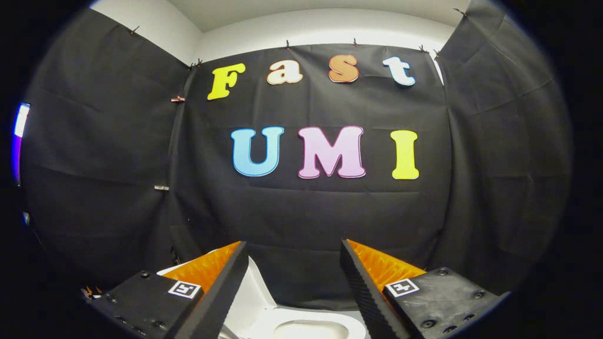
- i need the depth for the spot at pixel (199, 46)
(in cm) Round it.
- Roughly 152 centimetres
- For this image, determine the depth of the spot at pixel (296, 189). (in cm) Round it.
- Roughly 99 centimetres
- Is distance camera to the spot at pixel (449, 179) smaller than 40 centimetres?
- No
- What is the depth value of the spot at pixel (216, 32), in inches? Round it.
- Roughly 60 inches
